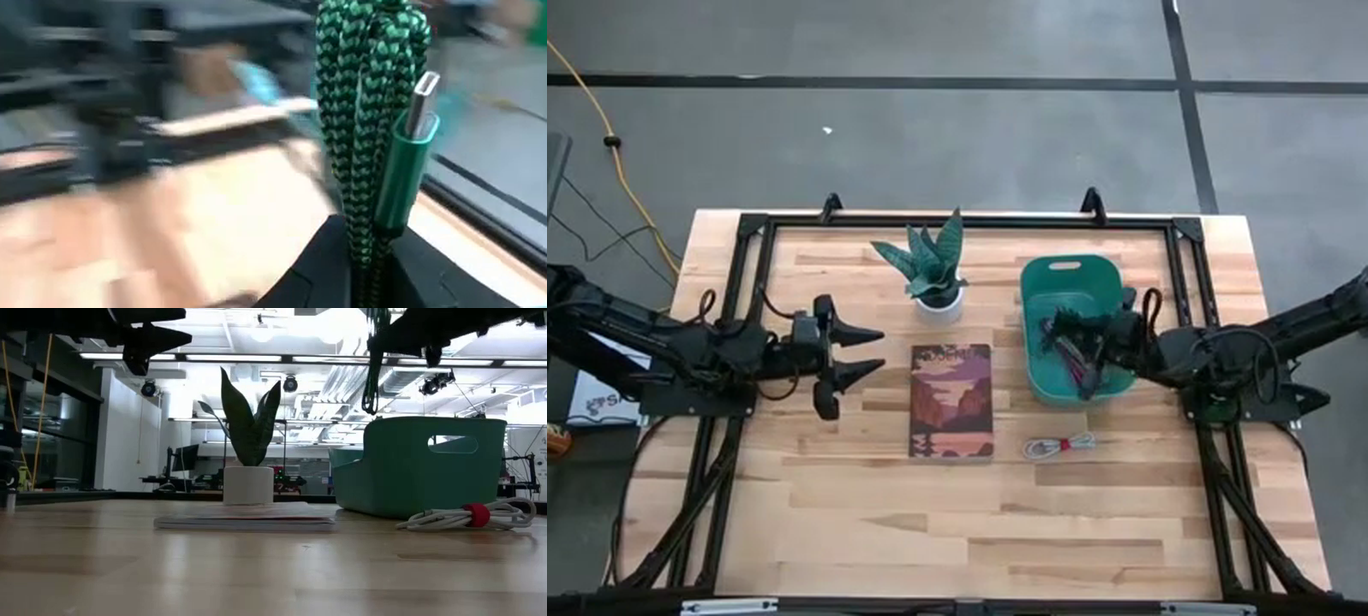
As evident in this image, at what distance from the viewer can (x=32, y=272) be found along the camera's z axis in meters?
0.485

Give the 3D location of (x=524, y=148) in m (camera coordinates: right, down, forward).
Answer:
(1.534, -0.033, 2.466)

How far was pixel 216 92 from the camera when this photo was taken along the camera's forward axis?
3410 mm

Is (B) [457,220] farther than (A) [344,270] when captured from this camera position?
Yes

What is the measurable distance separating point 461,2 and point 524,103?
0.947 m

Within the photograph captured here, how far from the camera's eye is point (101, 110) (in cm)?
61.2

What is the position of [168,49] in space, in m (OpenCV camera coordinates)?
(-0.096, -0.097, 0.409)

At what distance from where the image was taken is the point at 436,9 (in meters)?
2.814

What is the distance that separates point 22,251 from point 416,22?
1.840ft

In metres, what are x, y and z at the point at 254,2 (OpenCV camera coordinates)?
(-0.053, -0.442, 1.266)

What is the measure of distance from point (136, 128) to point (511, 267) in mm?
527

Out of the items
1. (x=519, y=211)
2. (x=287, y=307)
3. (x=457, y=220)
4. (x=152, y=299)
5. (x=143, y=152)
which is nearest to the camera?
(x=287, y=307)

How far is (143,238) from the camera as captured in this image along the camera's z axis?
1.723ft

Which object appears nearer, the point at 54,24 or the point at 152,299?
the point at 54,24

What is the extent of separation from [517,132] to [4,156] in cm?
280.3

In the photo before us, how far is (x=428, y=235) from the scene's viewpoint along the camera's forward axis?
49.2 cm

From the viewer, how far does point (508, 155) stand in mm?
2395

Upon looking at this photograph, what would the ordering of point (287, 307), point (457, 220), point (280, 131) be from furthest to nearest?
point (280, 131)
point (457, 220)
point (287, 307)

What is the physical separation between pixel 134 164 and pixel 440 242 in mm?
447

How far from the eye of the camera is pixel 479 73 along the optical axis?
373.6cm

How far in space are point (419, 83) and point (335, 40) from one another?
0.66 inches

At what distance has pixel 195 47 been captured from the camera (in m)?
1.028

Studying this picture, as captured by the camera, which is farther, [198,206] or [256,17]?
[256,17]
